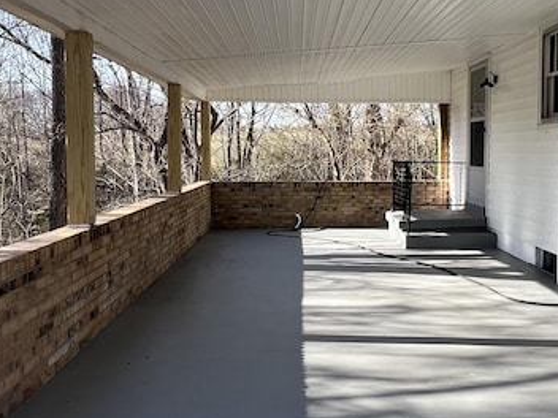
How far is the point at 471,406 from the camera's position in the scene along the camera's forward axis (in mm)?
3540

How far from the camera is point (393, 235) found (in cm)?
1046

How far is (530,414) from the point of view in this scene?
340cm

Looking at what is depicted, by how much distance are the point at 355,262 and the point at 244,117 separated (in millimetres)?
13033

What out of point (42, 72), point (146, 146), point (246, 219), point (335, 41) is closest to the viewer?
point (335, 41)

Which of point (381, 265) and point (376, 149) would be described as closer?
point (381, 265)

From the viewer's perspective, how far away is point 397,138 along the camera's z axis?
63.4 ft

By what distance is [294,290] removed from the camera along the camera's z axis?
6725mm

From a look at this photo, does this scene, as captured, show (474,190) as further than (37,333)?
Yes

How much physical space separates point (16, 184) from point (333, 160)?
8.46m

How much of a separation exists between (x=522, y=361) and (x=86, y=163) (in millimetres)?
3402

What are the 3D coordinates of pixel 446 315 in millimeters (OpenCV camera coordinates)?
(1424, 914, 5521)

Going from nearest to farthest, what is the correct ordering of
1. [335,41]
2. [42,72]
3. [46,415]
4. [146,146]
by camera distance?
[46,415] < [335,41] < [42,72] < [146,146]

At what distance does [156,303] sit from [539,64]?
487 centimetres

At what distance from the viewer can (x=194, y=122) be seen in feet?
62.3

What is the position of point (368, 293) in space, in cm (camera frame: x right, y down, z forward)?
(88, 83, 645)

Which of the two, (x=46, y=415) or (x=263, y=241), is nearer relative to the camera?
(x=46, y=415)

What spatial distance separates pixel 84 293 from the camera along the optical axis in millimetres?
4946

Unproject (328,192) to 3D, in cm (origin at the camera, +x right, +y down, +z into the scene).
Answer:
(98, -32, 1278)

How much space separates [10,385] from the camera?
3672 millimetres

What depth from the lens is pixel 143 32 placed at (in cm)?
602

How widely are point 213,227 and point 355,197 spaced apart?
2764 millimetres

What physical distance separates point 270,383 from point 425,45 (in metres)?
5.45
